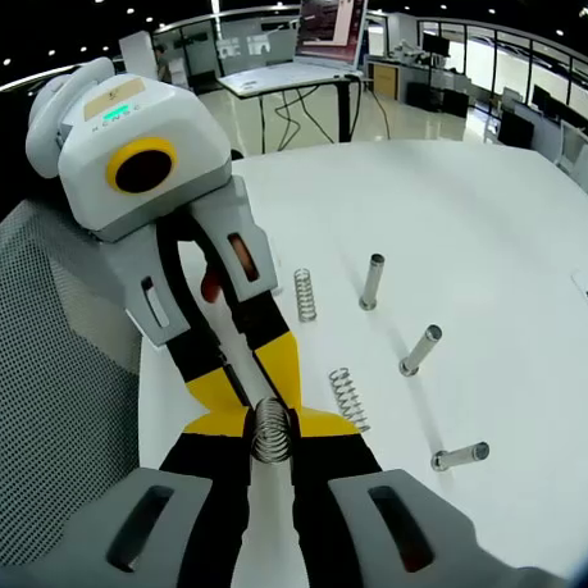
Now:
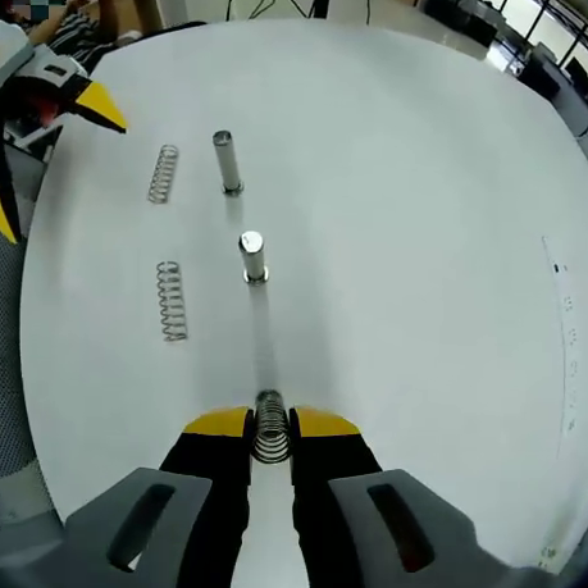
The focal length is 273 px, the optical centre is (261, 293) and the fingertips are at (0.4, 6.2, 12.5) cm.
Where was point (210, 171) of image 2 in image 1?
[342, 287]
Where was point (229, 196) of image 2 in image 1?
[366, 309]
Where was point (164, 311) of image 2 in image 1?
[347, 412]
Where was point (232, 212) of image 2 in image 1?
[372, 321]
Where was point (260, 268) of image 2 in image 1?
[419, 358]
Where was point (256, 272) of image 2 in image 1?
[412, 363]
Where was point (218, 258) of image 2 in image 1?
[374, 360]
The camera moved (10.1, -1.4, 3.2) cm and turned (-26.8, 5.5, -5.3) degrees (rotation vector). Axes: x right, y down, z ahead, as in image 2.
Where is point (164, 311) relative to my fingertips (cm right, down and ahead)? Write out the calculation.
In image 1: (347, 412)
Lens distortion: too large to triangulate
Estimated depth: about 17.5 cm
Right of the camera: about -6.5 cm
Down from the camera: about 1.2 cm
From the fingertips = (right, down, depth) - fingertips = (-6.5, 1.2, 17.5) - (0.4, 6.2, 12.5) = (-6.9, -5.0, 5.0) cm
Between the fingers? no
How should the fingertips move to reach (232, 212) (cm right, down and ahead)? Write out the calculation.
In image 1: (372, 321)
Lens distortion: too large to triangulate
Estimated depth: about 19.0 cm
Right of the camera: about -2.1 cm
Down from the camera: about -5.9 cm
From the fingertips = (right, down, depth) - fingertips = (-2.1, -5.9, 19.0) - (0.4, 6.2, 12.5) = (-2.5, -12.1, 6.5) cm
Between the fingers? no
